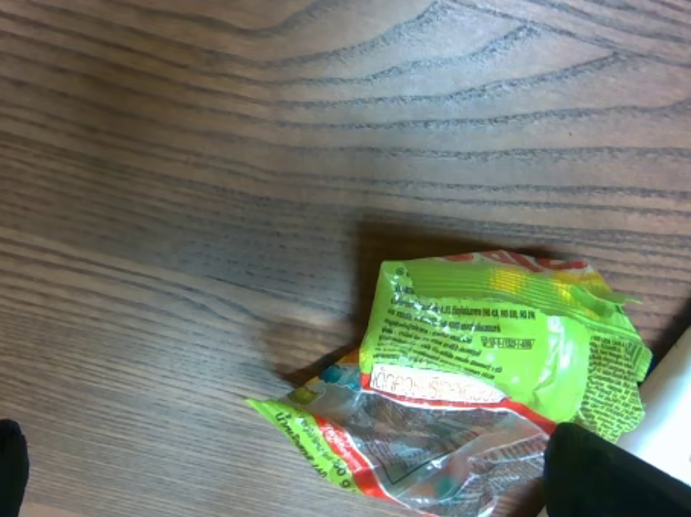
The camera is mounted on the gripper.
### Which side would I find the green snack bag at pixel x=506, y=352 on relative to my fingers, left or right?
Right.

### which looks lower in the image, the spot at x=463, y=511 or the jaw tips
The spot at x=463, y=511.

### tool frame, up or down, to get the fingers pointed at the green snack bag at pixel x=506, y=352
Down.

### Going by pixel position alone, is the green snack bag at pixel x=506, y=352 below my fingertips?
No.

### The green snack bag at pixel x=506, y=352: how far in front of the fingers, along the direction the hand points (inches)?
2.5 inches.

